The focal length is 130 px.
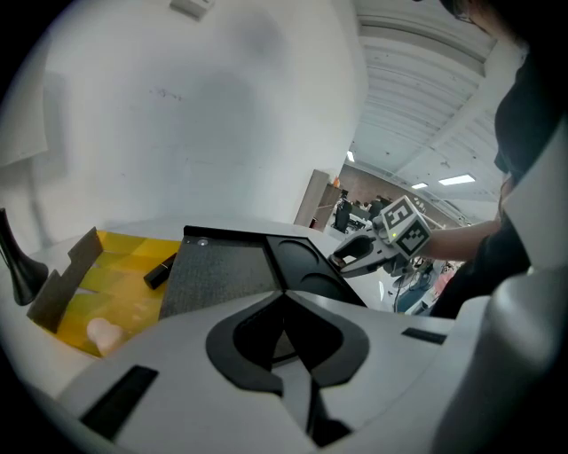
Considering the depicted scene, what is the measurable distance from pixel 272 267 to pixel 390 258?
206 millimetres

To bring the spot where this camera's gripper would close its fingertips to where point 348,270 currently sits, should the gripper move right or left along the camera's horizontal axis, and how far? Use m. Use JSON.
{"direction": "right", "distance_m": 0.122}

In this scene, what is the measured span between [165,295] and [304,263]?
200mm

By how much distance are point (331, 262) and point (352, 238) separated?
0.250 ft

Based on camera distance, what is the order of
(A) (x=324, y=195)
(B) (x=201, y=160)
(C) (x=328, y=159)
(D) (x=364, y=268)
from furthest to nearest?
1. (C) (x=328, y=159)
2. (A) (x=324, y=195)
3. (B) (x=201, y=160)
4. (D) (x=364, y=268)

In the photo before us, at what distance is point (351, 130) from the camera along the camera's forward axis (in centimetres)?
132.4

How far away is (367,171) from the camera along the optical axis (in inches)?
160.06

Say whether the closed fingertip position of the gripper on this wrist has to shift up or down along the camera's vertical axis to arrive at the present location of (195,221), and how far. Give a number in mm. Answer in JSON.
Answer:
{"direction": "up", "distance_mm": 66}

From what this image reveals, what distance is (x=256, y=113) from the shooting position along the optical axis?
1.251 ft

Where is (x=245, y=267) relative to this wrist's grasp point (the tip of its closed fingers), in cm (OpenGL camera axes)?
(-6.3, -0.9, -7.9)

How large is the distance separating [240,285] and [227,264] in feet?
0.13

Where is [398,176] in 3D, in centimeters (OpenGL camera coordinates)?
(398.2, 166.9, -360.8)

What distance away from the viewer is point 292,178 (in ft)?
2.58

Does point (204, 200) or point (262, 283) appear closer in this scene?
point (262, 283)

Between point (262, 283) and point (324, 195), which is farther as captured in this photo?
point (324, 195)

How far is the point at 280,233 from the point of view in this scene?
458 millimetres

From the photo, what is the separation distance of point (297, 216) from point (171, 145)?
0.95 m

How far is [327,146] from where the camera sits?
986 mm

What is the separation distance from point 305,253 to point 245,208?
408mm

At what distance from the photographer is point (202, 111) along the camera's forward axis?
0.831ft

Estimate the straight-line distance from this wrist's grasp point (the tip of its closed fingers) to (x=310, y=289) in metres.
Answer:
0.08

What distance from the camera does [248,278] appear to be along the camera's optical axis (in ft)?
0.56

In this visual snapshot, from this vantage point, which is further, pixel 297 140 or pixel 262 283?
pixel 297 140

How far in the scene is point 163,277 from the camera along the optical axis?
160mm

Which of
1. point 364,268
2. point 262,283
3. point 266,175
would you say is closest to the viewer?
point 262,283

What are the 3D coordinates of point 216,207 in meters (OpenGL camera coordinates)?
(-0.240, 0.063, -0.451)

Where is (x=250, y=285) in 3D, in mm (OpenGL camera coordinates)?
(-42, -78, -163)
